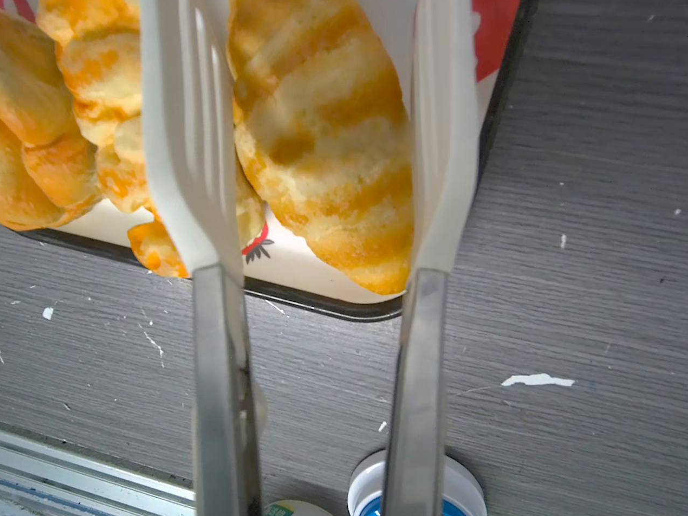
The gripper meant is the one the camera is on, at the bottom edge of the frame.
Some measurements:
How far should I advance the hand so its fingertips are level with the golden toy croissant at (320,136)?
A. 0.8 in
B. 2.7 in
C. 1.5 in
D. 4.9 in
B. 2.7 in
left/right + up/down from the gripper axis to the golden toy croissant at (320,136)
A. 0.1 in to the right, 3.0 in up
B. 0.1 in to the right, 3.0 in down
A. 0.1 in to the right, 3.0 in up
